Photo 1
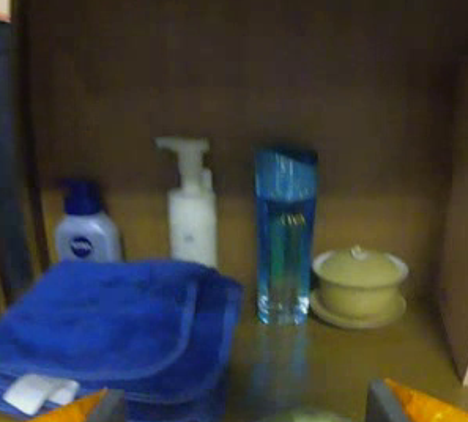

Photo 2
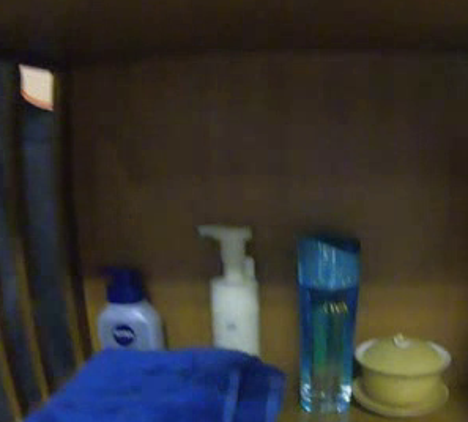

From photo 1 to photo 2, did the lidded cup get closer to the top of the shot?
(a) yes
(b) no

b

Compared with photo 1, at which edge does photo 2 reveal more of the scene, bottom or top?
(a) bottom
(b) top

b

